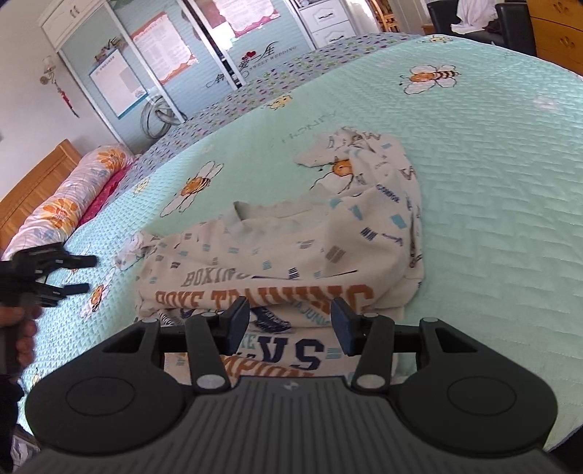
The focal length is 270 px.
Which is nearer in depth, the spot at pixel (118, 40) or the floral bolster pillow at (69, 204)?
Closer: the floral bolster pillow at (69, 204)
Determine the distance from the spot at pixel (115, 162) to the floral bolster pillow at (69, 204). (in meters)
About 0.478 m.
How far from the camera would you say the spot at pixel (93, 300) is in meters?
Close to 0.474 m.
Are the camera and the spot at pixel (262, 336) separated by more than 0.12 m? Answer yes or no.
yes
